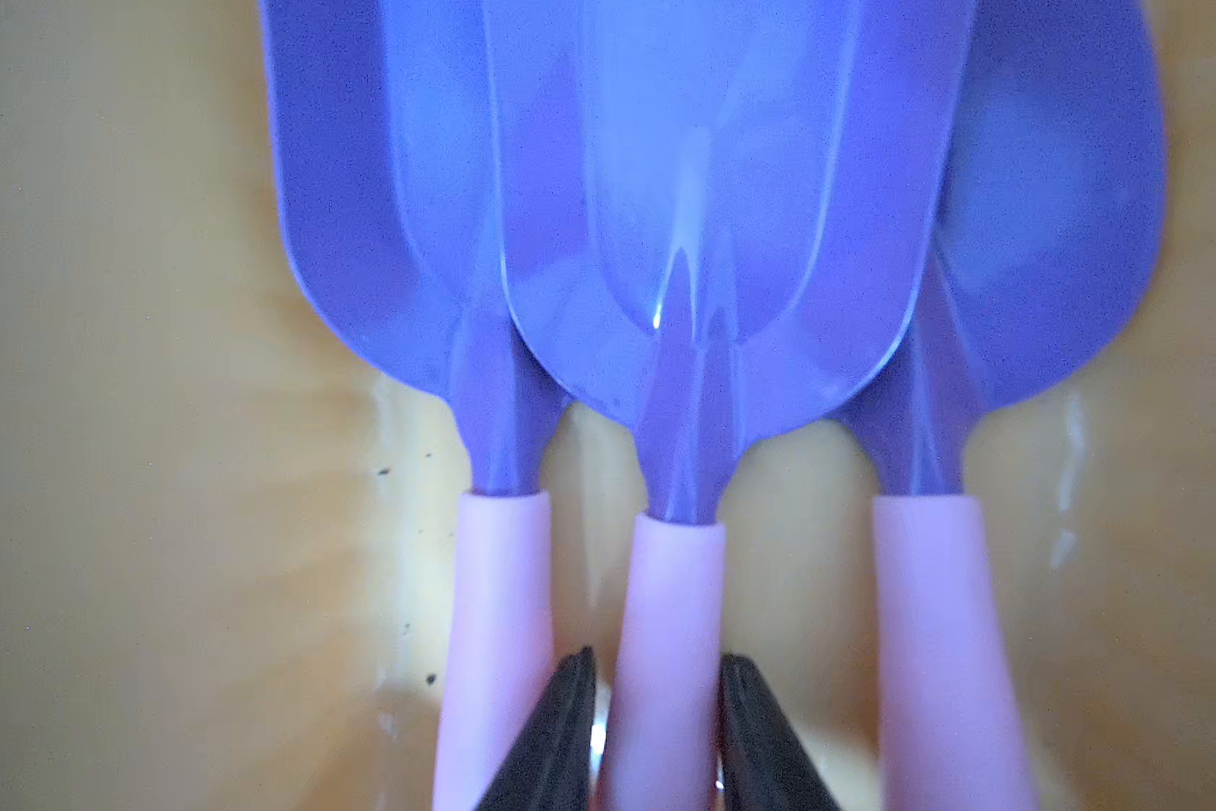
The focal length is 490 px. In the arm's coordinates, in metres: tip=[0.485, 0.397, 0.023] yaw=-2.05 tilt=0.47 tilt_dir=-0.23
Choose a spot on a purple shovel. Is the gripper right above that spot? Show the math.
Purple shovel: at (723, 109)
Going straight down, the gripper lands at: (656, 676)
Error right in the picture ≈ 0.012 m
Error up in the picture ≈ 0.098 m
Picture right, in the arm's axes = (cos(yaw), sin(yaw)) = (cos(-2.05), sin(-2.05)) = (-0.461, -0.887)
Picture up, in the arm's axes = (-sin(yaw), cos(yaw)) = (0.887, -0.461)
Move = error right × picture right + error up × picture up = 0.012 × (-0.461, -0.887) + 0.098 × (0.887, -0.461) = (0.081, -0.056) m
New position = tip + move = (0.485, 0.397) + (0.081, -0.056) = (0.566, 0.341) m
Distance to move = √(0.081² + (-0.056)²) = 0.098 m
Lined up (within 0.02 m)? 0.098 ≥ 0.02, so no
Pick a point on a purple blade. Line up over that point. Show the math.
Purple blade: at (374, 33)
Going straight down, the gripper lands at: (656, 676)
Error right in the picture ≈ -0.048 m
Error up in the picture ≈ 0.109 m
Picture right, in the arm's axes = (cos(yaw), sin(yaw)) = (cos(-2.05), sin(-2.05)) = (-0.461, -0.887)
Picture up, in the arm's axes = (-sin(yaw), cos(yaw)) = (0.887, -0.461)
Move = error right × picture right + error up × picture up = -0.048 × (-0.461, -0.887) + 0.109 × (0.887, -0.461) = (0.119, -0.008) m
New position = tip + move = (0.485, 0.397) + (0.119, -0.008) = (0.604, 0.389) m
Distance to move = √(0.119² + (-0.008)²) = 0.119 m
Lined up already (within 0.02 m)? 0.119 ≥ 0.02, so no
